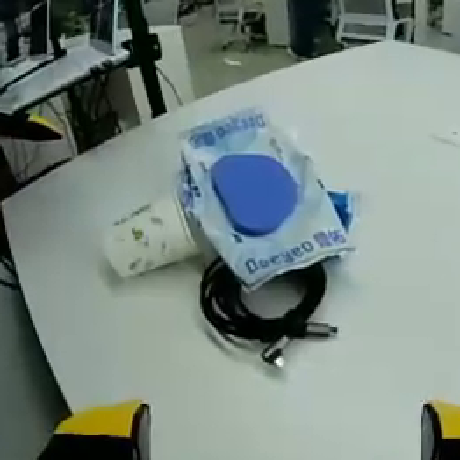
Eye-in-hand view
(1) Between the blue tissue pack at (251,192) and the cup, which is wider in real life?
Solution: The blue tissue pack.
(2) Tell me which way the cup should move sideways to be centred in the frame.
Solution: Right.
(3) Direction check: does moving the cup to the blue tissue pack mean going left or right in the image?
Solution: Right.
